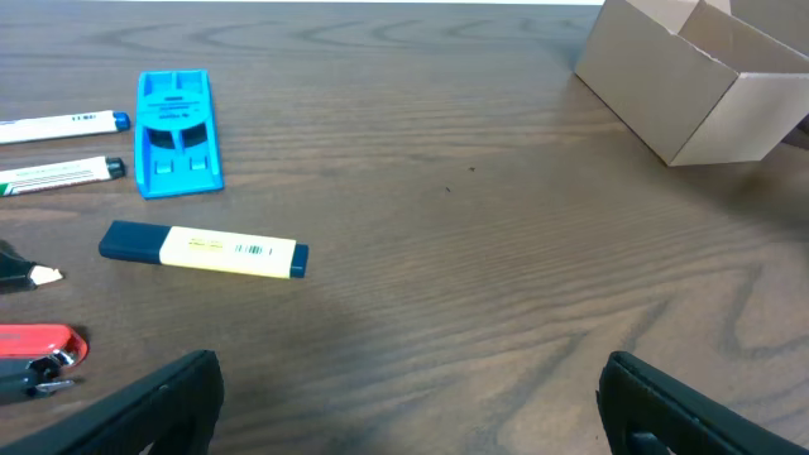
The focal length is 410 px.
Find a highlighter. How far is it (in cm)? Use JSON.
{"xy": [139, 242], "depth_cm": 23.6}
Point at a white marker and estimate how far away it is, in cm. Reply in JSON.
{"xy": [89, 124], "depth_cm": 30.6}
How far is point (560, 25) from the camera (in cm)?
64.0
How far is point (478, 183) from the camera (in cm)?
34.6
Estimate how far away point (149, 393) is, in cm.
7.0
